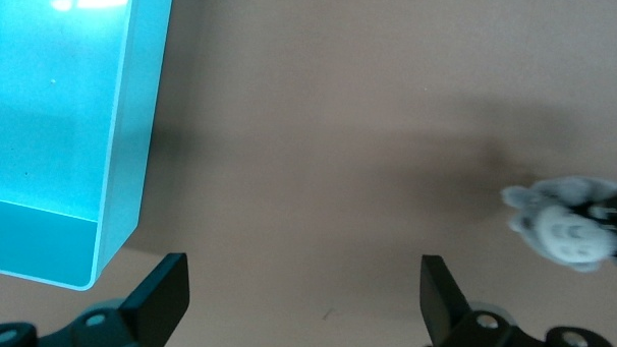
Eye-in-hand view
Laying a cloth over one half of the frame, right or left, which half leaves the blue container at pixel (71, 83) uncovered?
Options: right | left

right

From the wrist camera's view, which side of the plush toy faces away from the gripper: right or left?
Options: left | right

right

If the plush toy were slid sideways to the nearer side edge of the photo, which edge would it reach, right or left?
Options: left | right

right

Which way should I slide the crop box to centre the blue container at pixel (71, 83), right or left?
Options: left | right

left

